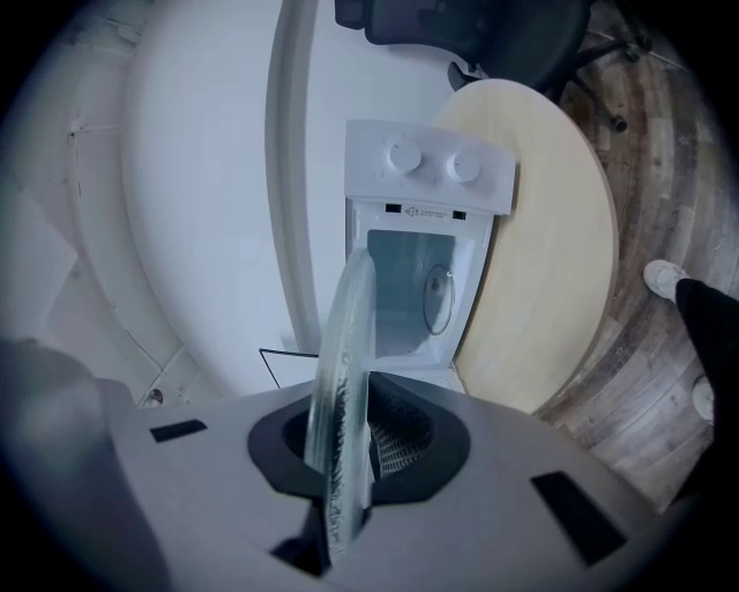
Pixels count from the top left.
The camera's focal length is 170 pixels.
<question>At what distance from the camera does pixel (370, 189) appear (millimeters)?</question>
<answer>193</answer>
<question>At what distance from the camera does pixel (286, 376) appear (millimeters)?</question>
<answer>1248</answer>
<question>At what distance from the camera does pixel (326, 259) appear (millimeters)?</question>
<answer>1055</answer>
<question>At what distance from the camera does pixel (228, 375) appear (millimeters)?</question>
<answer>1589</answer>
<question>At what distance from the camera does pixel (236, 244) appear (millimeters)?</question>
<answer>852</answer>
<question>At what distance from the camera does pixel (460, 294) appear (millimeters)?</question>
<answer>308</answer>
